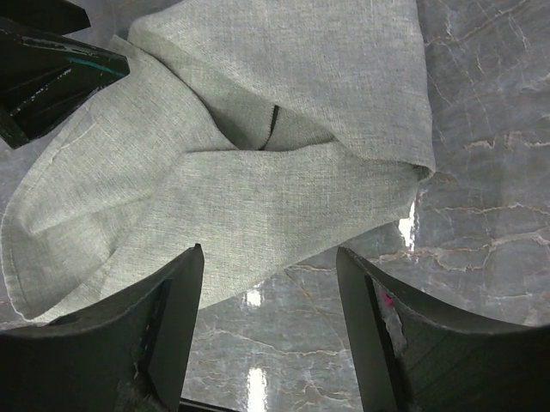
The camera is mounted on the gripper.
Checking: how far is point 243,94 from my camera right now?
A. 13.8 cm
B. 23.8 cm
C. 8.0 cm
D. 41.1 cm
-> B. 23.8 cm
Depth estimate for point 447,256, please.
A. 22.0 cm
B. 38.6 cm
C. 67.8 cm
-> A. 22.0 cm
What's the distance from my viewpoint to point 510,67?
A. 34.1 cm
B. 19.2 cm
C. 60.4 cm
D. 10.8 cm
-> B. 19.2 cm
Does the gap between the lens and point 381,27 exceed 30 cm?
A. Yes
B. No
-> B. No
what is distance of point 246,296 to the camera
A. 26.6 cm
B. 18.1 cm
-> A. 26.6 cm
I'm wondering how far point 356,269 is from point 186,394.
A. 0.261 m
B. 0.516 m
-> A. 0.261 m
